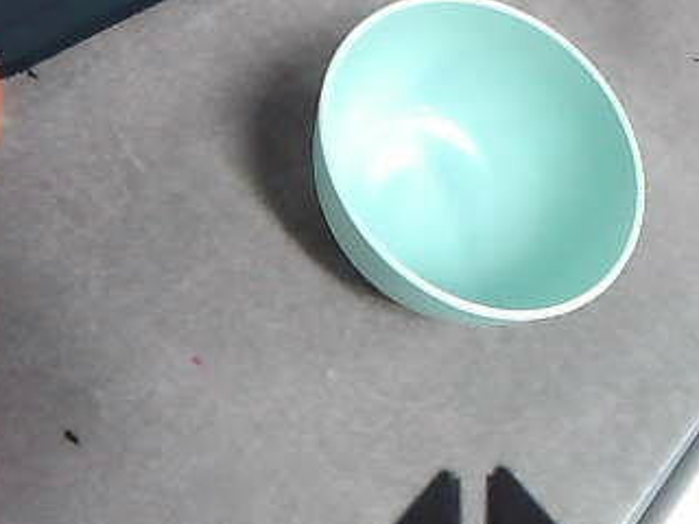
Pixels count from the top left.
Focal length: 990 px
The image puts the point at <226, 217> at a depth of 35.2 centimeters.
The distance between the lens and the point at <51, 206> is 33.4 centimeters.
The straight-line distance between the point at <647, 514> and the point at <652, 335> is 7.2 centimeters.
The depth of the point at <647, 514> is 36.6 centimeters.
